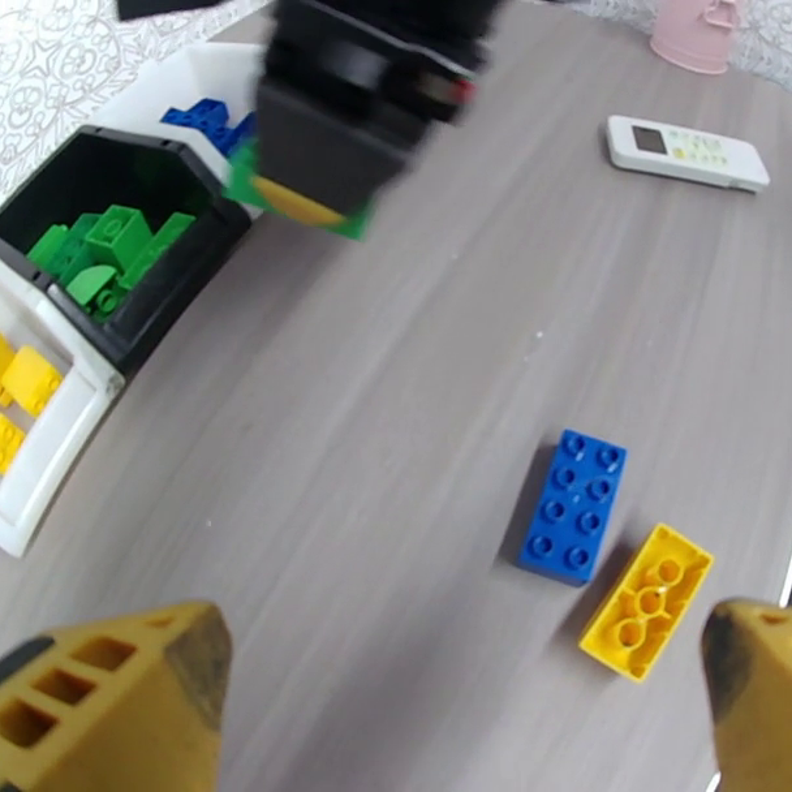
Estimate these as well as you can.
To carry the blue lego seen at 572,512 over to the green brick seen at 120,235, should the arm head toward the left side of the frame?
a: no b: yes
b
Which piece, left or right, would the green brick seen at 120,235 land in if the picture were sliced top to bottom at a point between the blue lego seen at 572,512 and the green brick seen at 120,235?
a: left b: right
a
